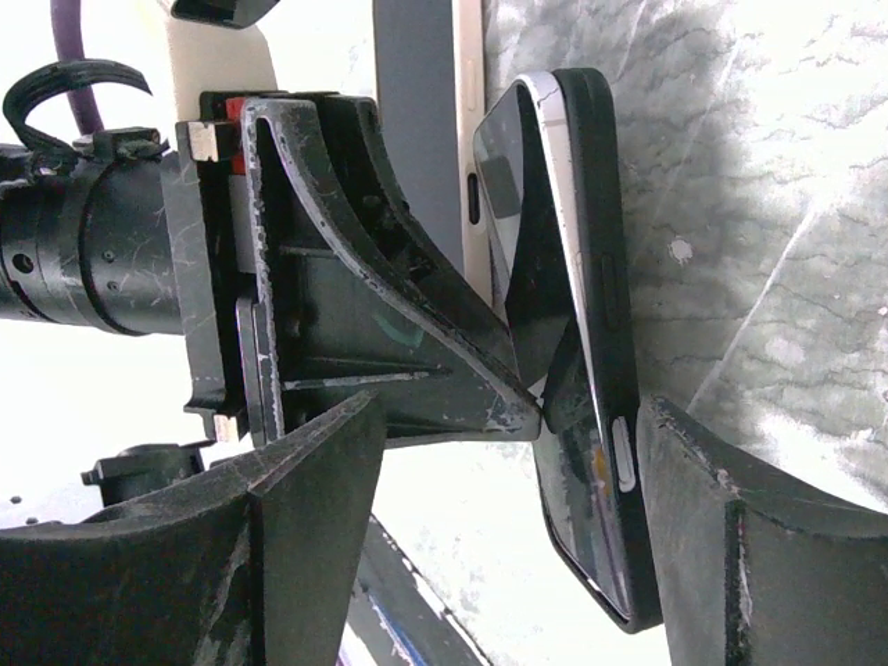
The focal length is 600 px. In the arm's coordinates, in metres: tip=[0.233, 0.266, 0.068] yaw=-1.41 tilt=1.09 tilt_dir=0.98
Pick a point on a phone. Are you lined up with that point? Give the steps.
Phone: at (545, 135)
Where the gripper would land if lowered straight down: (663, 369)
Offset right in the image ≈ -0.006 m
Offset up in the image ≈ 0.066 m
Image right, in the arm's axes = (cos(yaw), sin(yaw)) = (cos(-1.41), sin(-1.41)) = (0.160, -0.987)
Image up, in the arm's axes = (-sin(yaw), cos(yaw)) = (0.987, 0.160)
Move = offset right * image right + offset up * image up = -0.006 * (0.160, -0.987) + 0.066 * (0.987, 0.160) = (0.064, 0.016) m
Target = tip + move = (0.233, 0.266) + (0.064, 0.016) = (0.297, 0.282) m
Distance to move = sqrt(0.064^2 + 0.016^2) = 0.066 m
Lined up (within 0.02 m)? 0.066 >= 0.02, so no
